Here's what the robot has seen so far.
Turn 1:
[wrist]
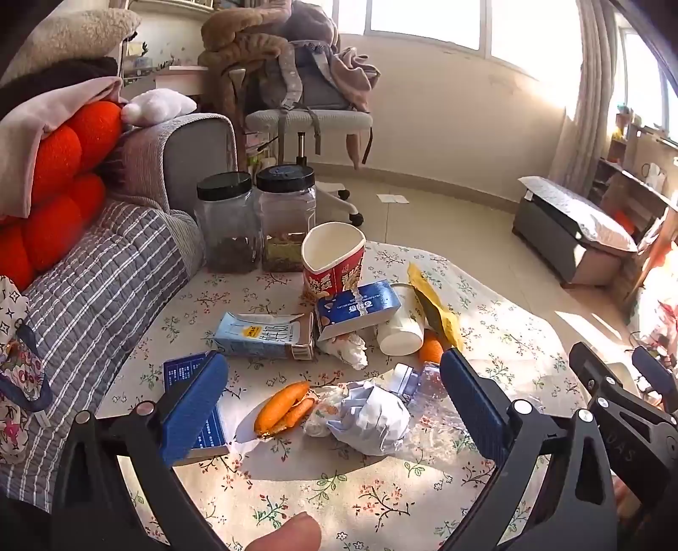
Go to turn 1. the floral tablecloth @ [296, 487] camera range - 183 millimeters.
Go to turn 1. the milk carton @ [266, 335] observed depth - 292 millimeters.
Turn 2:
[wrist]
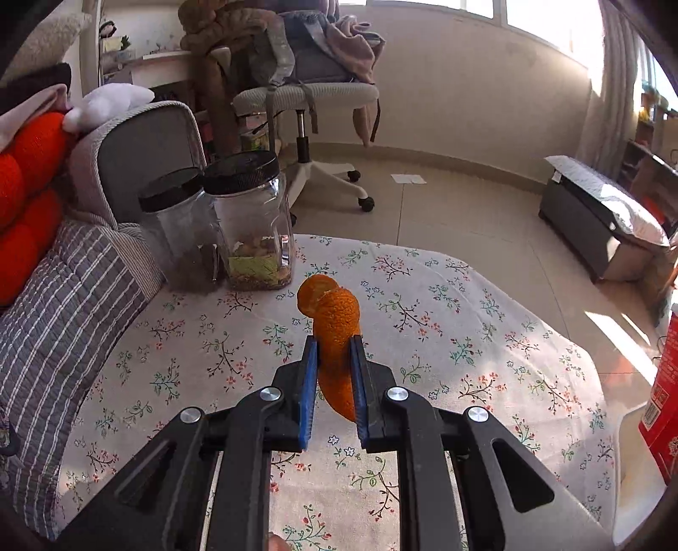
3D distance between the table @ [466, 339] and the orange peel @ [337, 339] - 221 millimeters.
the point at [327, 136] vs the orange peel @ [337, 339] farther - The point at [327, 136].
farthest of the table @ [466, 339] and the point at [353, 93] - The point at [353, 93].
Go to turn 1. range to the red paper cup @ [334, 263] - 311 millimeters.
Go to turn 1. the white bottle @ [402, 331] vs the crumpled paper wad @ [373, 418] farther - The white bottle.
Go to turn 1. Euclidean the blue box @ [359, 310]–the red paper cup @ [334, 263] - 63 millimeters.
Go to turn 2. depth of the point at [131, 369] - 236 millimeters.
